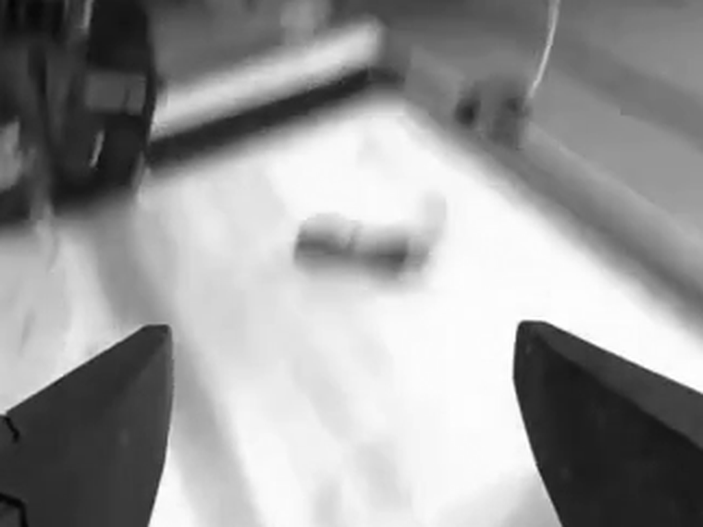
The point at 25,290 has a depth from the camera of 61 cm.
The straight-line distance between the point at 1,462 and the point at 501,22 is 306 cm.
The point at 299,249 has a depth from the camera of 60 cm.
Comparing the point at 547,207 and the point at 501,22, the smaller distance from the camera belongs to the point at 547,207.
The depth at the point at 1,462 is 6 cm.
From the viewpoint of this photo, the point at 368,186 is 66 cm away.
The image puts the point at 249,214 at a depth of 65 cm.
